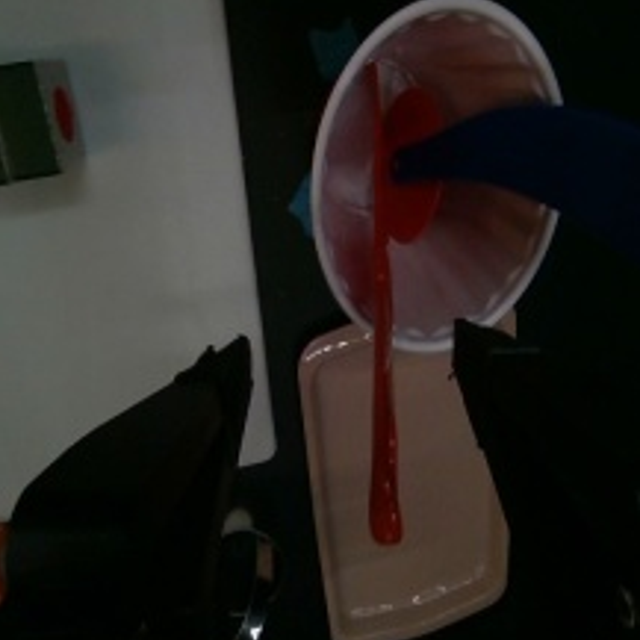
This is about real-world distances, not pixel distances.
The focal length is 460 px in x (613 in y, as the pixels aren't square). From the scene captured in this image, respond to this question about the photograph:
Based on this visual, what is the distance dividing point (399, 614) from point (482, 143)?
1.077ft

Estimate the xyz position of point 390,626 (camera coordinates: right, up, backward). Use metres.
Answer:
(0.062, -0.200, -0.406)

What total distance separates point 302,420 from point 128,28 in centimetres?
20.9

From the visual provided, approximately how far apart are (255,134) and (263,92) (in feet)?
0.059

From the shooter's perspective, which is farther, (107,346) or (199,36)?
(107,346)

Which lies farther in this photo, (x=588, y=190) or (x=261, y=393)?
(x=261, y=393)

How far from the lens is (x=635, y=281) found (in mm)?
340

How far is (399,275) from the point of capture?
233 mm

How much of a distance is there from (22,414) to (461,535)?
334 mm

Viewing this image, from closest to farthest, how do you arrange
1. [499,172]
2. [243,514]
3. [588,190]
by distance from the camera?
[588,190] < [499,172] < [243,514]

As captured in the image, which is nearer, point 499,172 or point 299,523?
point 499,172

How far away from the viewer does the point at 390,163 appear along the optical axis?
0.251m

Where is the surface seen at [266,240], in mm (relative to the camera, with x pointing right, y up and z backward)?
(-32, 37, -284)

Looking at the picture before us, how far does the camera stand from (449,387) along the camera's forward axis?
338 mm

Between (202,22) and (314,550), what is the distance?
0.948 feet

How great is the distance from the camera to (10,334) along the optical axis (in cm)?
27.4

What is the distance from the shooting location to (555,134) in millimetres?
162

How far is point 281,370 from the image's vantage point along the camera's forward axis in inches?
12.31

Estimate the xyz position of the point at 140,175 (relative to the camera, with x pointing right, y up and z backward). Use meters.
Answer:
(-0.101, 0.061, -0.259)

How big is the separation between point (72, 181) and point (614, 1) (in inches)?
13.04

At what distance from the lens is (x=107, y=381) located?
294 millimetres

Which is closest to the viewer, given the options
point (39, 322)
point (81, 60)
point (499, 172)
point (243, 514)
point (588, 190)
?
point (588, 190)

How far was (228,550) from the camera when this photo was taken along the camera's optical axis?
339 mm
